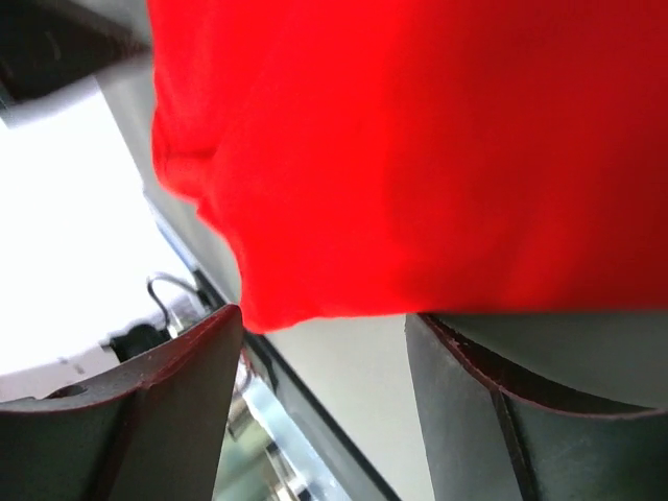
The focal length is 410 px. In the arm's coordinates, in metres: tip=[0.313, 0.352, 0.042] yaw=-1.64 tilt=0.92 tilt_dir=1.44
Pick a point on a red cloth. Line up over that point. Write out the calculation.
Red cloth: pixel (388, 156)
Where the gripper would land: (367, 282)
Offset right in the picture: about 0.001 m
Offset up in the picture: about 0.056 m
Picture right, in the arm's axes = (cos(yaw), sin(yaw)) = (cos(-1.64), sin(-1.64)) = (-0.069, -0.998)
Picture up, in the arm's axes = (-sin(yaw), cos(yaw)) = (0.998, -0.069)
Move = offset right * picture right + offset up * picture up = 0.001 * (-0.069, -0.998) + 0.056 * (0.998, -0.069) = (0.056, -0.005) m
Target = tip + move = (0.313, 0.352) + (0.056, -0.005) = (0.369, 0.347) m
Length of the move = sqrt(0.056^2 + (-0.005)^2) = 0.056 m
Already lined up (within 0.02 m)? 0.056 >= 0.02, so no
